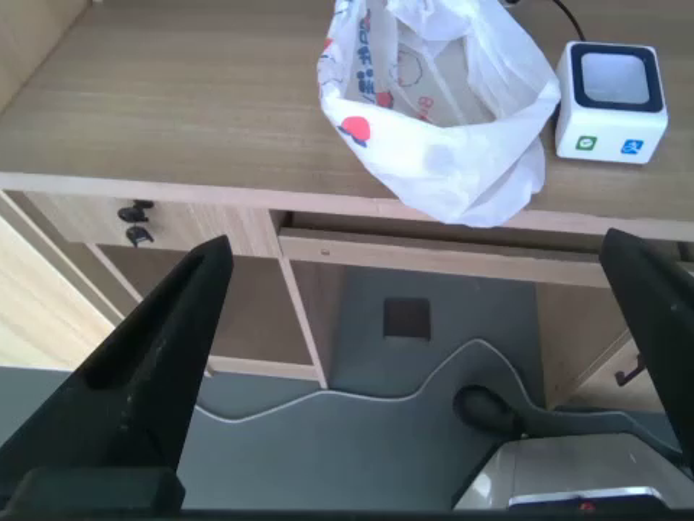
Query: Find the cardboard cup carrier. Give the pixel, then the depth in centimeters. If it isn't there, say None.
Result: None
Query: Where in the image do you see the white plastic shopping bag, and how far from the camera (in centimeters)? If it isn't there, say None.
Result: (x=435, y=100), 55 cm
Query: How far back from the lens is the point at (x=233, y=220) in centimeters? Roughly is fine. Number only.
Result: 56
Query: Locate a white barcode scanner and estimate the distance from the camera (centimeters). If it isn't there, say None.
Result: (x=613, y=99), 46 cm
